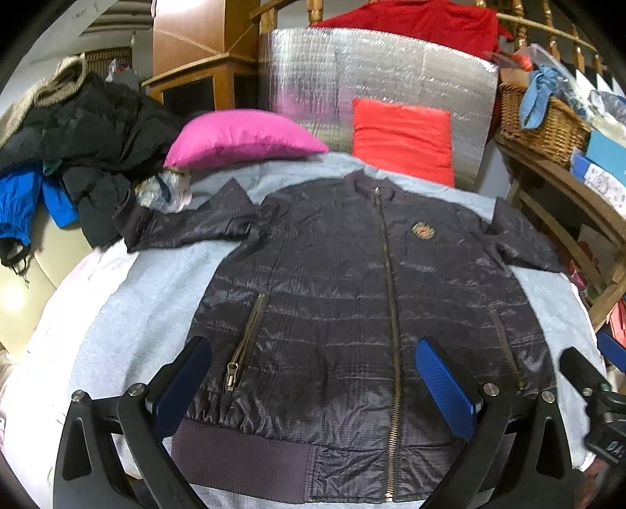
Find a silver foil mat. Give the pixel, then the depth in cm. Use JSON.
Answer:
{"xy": [352, 71], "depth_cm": 72.1}

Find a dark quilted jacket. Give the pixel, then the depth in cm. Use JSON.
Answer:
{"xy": [344, 298], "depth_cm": 30.6}

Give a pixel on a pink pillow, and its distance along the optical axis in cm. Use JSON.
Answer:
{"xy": [243, 137], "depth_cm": 47.4}

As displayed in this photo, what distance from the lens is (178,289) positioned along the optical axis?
1.168 feet

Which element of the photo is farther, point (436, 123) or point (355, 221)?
point (436, 123)

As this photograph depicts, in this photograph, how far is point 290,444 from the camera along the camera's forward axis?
17.1 centimetres

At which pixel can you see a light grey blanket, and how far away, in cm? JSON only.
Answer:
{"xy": [149, 305], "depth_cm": 33.0}

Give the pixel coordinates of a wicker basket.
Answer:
[544,125]

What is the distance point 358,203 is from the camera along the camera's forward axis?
494 millimetres

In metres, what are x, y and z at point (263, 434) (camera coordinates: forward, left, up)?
(0.176, 0.045, -0.152)

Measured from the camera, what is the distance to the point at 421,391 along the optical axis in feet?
0.66

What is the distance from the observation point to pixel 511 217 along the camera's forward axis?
0.38m

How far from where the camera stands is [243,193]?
1.490 ft

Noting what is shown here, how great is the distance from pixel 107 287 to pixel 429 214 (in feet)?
2.29

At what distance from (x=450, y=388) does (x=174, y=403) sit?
0.324ft

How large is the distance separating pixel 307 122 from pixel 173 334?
960 millimetres

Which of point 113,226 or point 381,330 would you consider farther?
point 113,226

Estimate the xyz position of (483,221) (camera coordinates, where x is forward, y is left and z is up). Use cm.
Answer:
(45.4, -40.1, 10.6)

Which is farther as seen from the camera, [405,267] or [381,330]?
[405,267]

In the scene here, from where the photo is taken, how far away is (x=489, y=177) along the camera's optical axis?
33.99 inches

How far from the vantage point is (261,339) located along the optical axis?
261 millimetres

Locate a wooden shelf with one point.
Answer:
[567, 188]

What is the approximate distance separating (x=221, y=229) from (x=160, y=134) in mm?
373
